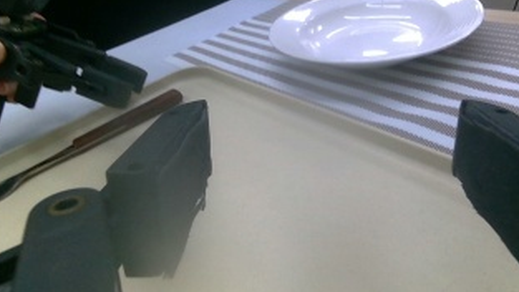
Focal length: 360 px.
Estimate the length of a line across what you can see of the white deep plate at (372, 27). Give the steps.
True size ≈ 20.0 cm
Edge pixels: (270, 38), (483, 14)
Size in the image = √((483 - 270)² + (38 - 14)²) = 214 px
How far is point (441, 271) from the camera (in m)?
0.164
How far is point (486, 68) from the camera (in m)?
0.312
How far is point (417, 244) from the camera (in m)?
0.178
